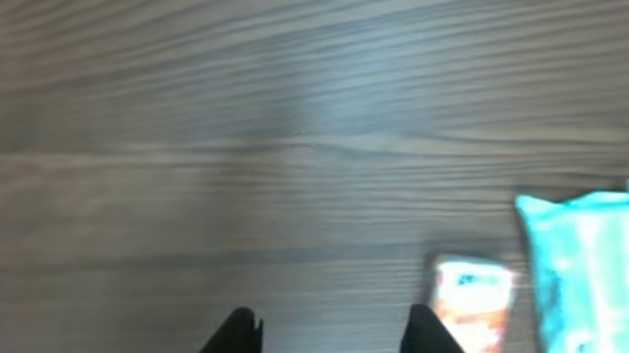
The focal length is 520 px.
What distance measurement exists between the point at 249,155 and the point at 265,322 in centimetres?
11.0

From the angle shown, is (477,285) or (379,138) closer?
(477,285)

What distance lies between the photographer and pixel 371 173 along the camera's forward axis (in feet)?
1.116

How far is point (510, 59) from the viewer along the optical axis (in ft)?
1.113

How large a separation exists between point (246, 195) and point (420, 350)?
26.8 cm

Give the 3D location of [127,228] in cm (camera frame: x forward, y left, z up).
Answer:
(33.6, 12.1, -3.3)

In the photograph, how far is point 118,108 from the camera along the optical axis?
331 millimetres

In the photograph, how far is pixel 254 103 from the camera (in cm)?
33.4

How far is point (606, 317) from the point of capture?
0.328 metres

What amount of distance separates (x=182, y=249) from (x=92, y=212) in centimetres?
6.2

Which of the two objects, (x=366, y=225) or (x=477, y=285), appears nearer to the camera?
(x=477, y=285)

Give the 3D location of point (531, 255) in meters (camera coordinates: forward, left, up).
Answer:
(0.347, -0.147, -0.053)

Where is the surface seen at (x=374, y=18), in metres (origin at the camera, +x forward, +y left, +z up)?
(0.334, -0.040, 0.105)

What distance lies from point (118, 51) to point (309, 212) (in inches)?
6.37

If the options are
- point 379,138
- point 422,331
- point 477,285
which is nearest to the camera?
point 422,331

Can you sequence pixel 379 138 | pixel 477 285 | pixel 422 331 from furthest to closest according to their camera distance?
1. pixel 379 138
2. pixel 477 285
3. pixel 422 331

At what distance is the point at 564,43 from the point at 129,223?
1.028ft

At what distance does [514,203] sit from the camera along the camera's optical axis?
1.133ft

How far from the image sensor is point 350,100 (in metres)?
0.337

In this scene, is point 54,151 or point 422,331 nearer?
point 422,331

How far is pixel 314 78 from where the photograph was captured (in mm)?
335

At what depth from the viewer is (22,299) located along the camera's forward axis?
0.336 meters

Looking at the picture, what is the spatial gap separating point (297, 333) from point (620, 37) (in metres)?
0.296
